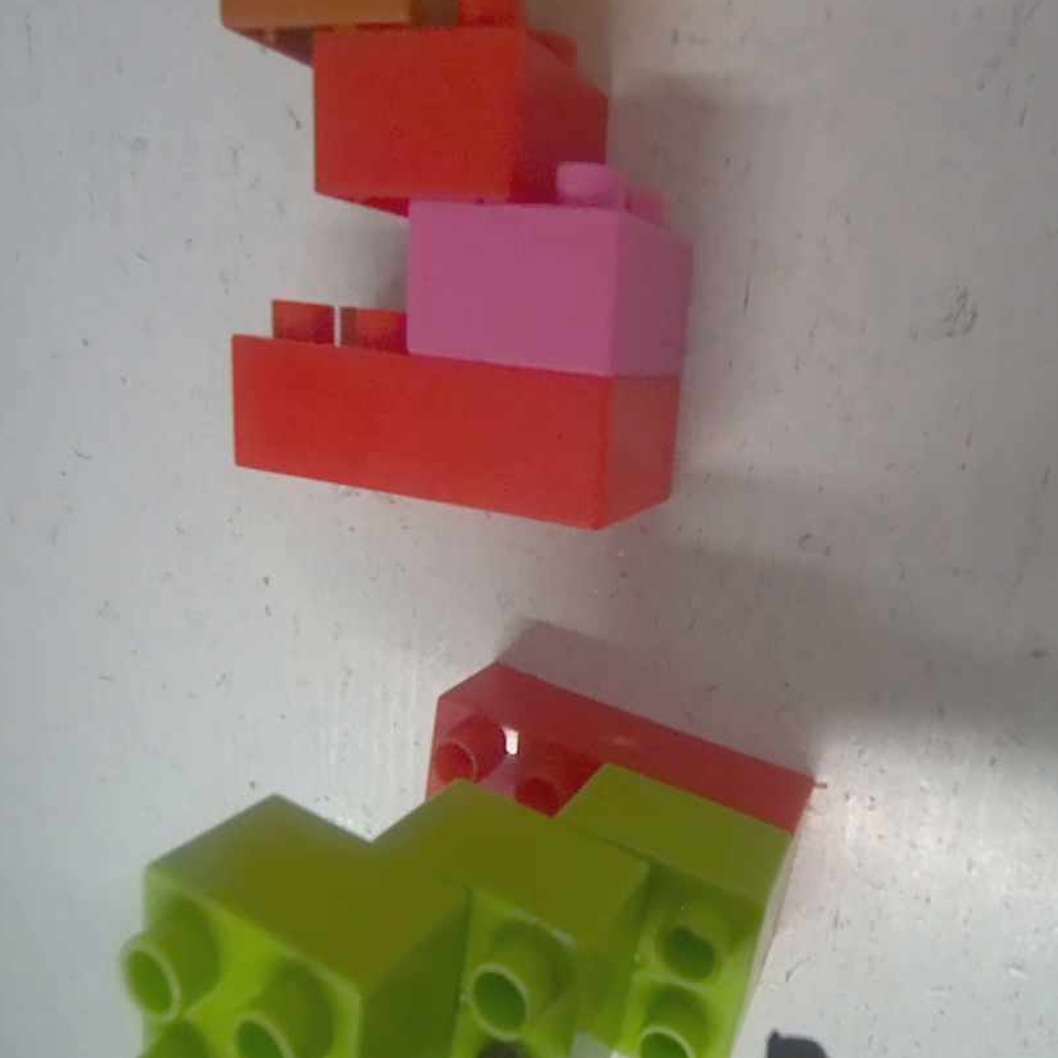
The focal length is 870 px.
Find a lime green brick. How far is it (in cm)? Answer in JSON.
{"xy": [289, 965], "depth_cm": 8.8}
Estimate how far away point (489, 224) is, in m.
0.112
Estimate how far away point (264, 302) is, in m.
0.163
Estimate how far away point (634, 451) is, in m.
0.124
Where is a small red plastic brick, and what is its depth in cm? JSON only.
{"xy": [575, 732], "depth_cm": 14.2}
